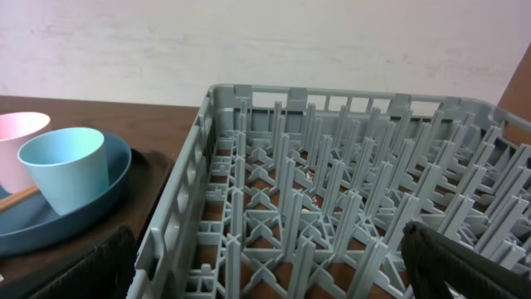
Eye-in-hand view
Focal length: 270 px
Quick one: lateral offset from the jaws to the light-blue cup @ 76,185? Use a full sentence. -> The TCP must translate sideways to align with the light-blue cup @ 76,185, by 19.4 cm left.
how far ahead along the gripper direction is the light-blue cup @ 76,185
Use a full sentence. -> Looking down the gripper's axis, the fingertips are behind the light-blue cup @ 76,185 by 16.2 cm.
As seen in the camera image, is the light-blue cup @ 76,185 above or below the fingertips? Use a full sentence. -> The light-blue cup @ 76,185 appears above the fingertips in the camera image.
